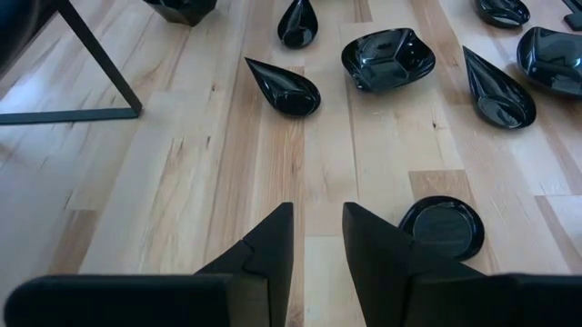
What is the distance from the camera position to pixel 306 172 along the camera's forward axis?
0.257 metres

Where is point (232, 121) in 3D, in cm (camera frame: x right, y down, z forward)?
(-6.1, -4.6, 29.9)

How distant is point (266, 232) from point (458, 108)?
0.889 feet

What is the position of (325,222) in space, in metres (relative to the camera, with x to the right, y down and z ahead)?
(0.025, 0.044, 0.229)

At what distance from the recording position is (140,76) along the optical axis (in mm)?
355

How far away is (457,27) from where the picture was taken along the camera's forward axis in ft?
1.146

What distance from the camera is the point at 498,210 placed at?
0.221 m

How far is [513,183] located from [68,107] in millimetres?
452

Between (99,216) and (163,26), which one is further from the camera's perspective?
(163,26)

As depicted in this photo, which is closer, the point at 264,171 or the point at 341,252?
the point at 341,252

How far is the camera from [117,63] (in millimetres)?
375

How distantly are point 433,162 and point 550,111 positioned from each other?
0.418 ft

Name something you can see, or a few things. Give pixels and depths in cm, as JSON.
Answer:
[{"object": "round plate", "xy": [444, 226], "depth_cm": 20.9}]

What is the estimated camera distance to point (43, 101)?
1.128ft

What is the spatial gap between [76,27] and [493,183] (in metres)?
0.358

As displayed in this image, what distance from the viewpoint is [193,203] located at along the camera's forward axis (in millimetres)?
250

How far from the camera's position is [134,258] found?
0.746ft

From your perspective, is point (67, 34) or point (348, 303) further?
point (67, 34)
